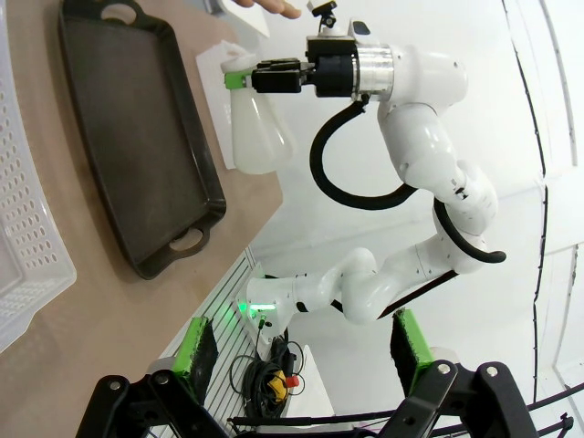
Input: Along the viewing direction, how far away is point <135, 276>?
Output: 0.395 meters
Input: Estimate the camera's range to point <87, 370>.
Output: 0.280 meters
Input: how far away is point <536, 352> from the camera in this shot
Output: 1.838 meters
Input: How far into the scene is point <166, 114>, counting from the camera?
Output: 0.520 meters
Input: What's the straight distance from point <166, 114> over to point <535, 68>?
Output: 1.710 meters
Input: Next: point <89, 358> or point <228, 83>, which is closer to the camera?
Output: Point <89, 358>
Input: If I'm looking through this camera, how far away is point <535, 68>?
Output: 1.213 meters
